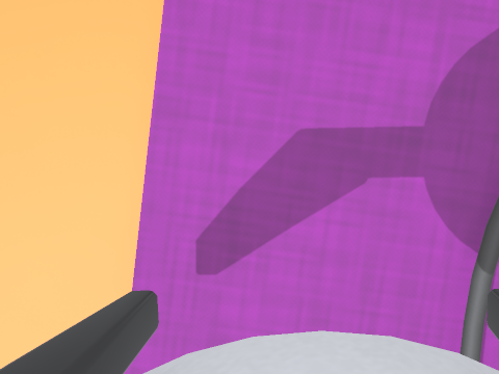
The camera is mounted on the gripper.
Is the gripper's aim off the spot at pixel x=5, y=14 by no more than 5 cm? No
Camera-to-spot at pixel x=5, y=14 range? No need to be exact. 15 cm
